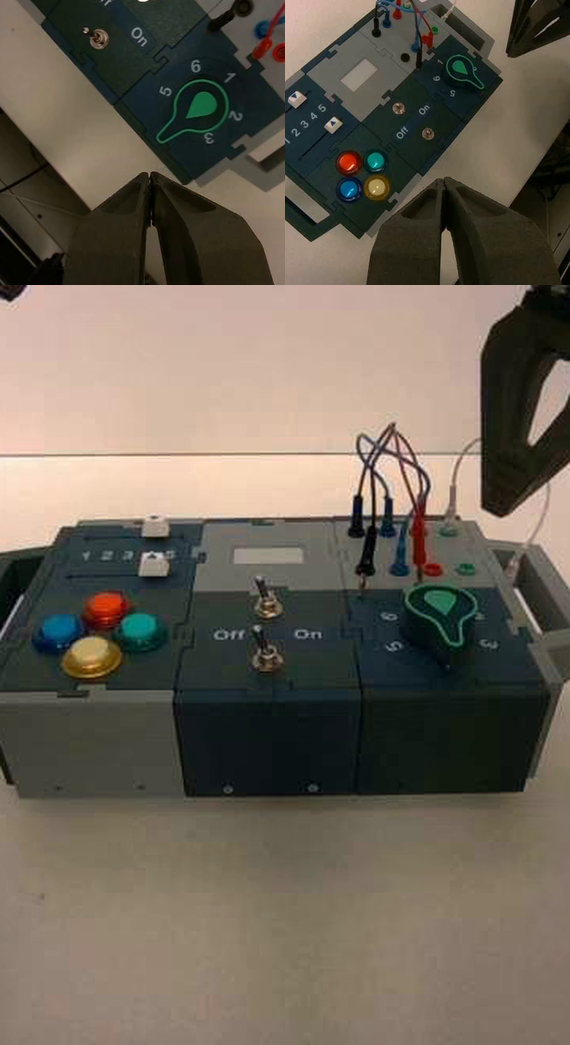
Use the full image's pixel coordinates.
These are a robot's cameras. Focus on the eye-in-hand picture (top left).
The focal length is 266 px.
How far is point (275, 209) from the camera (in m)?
0.315
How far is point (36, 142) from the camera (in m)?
0.372
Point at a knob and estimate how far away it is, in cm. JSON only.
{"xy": [194, 108], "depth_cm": 20.6}
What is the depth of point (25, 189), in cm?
52.0
